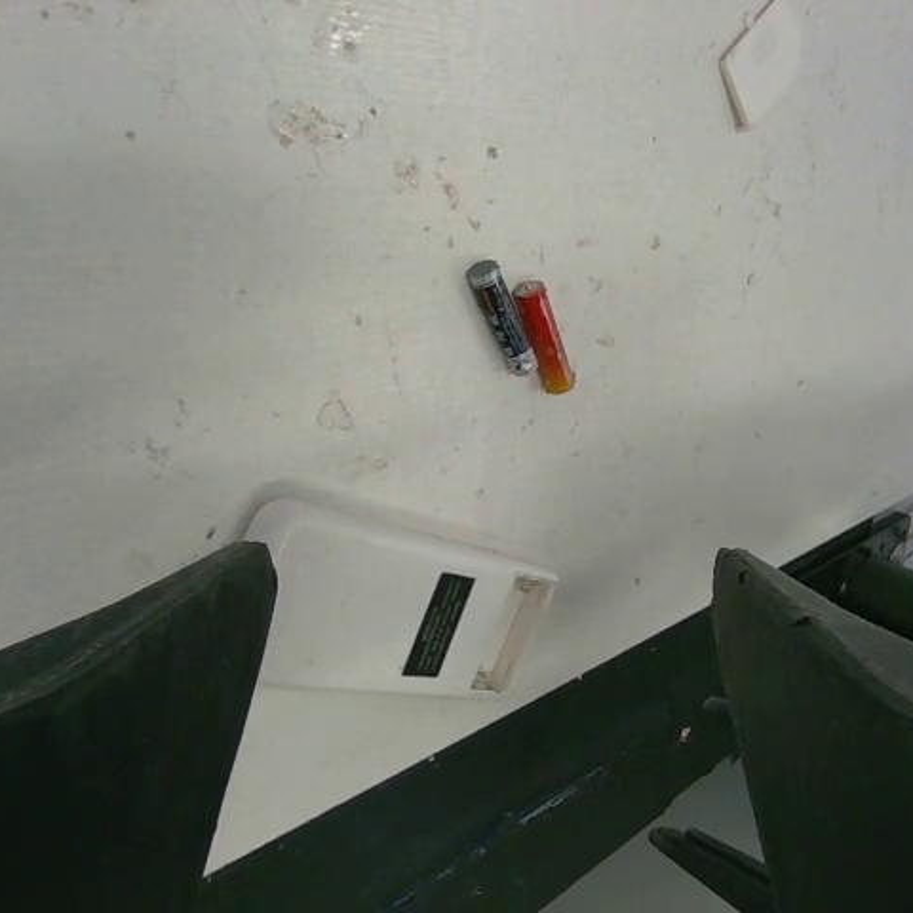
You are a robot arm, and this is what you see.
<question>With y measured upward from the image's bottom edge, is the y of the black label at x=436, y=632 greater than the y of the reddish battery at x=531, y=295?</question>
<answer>no</answer>
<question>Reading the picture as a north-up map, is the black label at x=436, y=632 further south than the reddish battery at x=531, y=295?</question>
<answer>yes</answer>
